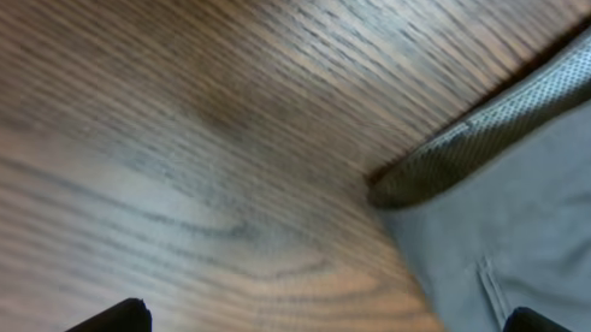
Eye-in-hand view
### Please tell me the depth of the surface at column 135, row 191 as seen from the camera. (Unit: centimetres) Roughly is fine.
About 15 centimetres

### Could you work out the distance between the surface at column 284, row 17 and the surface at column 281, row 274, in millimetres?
About 101 millimetres

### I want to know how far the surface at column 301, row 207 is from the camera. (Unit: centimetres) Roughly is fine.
About 15 centimetres

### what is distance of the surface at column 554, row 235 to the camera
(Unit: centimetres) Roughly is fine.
About 17 centimetres

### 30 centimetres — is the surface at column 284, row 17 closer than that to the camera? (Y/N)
Y

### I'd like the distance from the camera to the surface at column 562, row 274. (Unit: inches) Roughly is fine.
About 7 inches

